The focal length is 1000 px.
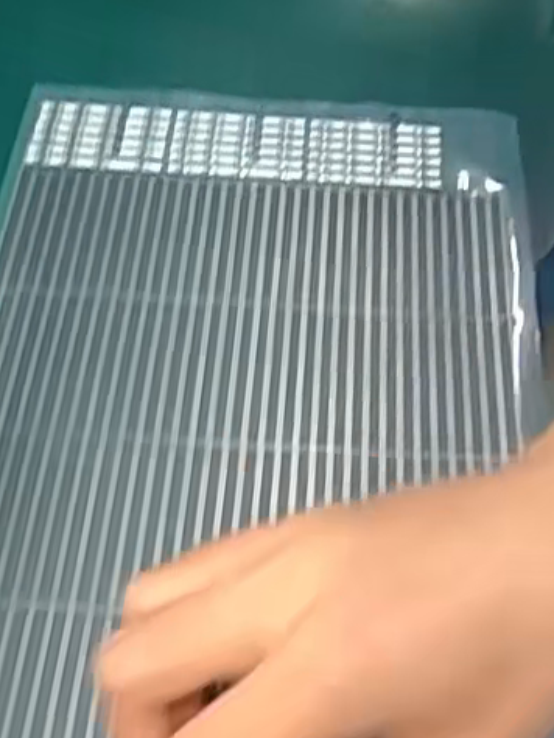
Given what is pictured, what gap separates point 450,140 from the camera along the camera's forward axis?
1.471 ft

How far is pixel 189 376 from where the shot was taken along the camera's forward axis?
0.395m

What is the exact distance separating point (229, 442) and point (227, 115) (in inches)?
6.43

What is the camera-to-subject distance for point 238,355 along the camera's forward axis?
399mm

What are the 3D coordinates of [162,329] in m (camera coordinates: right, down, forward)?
(-0.046, -0.017, 0.405)

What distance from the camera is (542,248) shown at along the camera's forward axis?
0.421 meters

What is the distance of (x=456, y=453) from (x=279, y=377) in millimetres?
74

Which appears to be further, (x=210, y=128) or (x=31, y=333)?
(x=210, y=128)

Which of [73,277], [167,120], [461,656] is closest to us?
[461,656]

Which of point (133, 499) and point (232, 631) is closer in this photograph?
point (232, 631)

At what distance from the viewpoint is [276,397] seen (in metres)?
0.391

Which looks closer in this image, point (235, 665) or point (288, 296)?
point (235, 665)

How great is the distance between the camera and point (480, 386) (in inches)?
15.49

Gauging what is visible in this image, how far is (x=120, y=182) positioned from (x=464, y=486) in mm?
227

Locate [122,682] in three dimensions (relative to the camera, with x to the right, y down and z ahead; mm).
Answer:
(-39, 78, 266)

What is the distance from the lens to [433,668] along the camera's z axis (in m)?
0.248

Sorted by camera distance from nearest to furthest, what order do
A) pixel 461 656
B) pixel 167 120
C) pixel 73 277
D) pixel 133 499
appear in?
pixel 461 656 < pixel 133 499 < pixel 73 277 < pixel 167 120

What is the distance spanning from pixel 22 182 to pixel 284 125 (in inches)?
4.76

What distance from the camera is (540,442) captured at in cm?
29.6

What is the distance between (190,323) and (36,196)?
95 millimetres

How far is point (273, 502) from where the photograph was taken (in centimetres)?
37.3

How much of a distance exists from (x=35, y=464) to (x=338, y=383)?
11.7 cm

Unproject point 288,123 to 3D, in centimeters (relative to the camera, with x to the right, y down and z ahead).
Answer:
(0.5, -11.5, 45.7)
